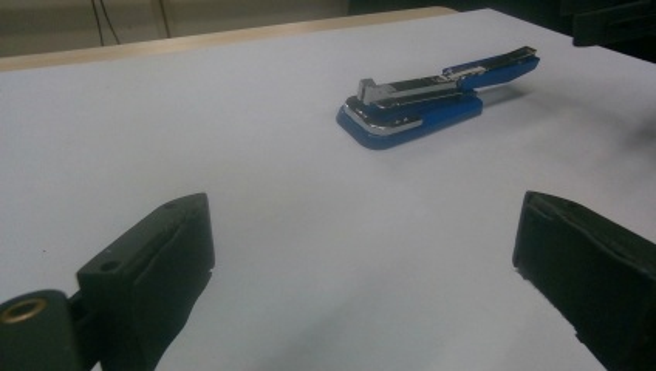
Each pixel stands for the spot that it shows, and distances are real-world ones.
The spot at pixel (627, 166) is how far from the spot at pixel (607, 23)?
Around 11.3 cm.
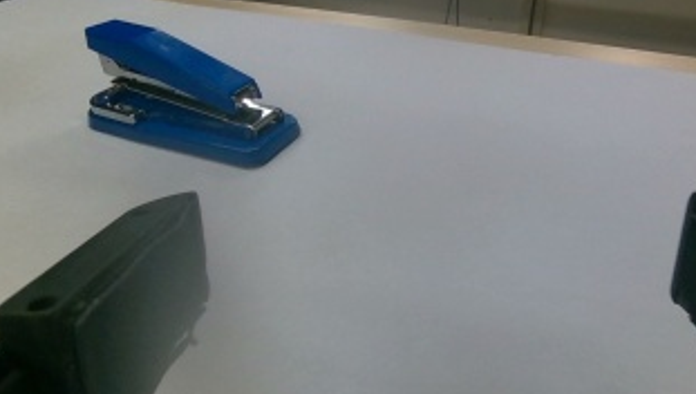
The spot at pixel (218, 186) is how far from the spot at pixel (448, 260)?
Around 12.7 cm.
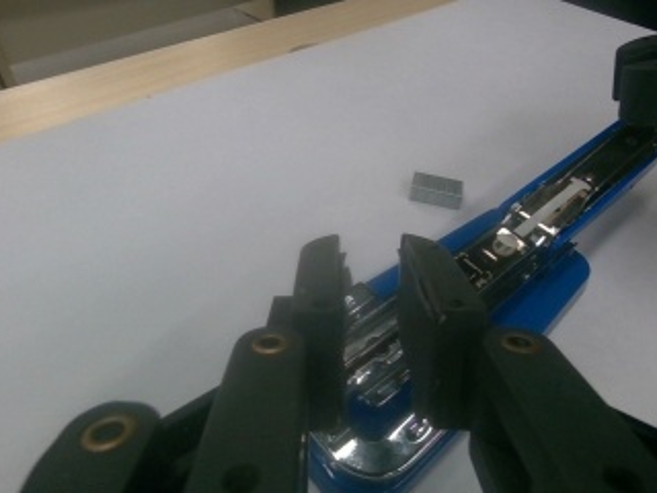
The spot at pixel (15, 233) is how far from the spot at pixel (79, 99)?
Around 15.1 cm.
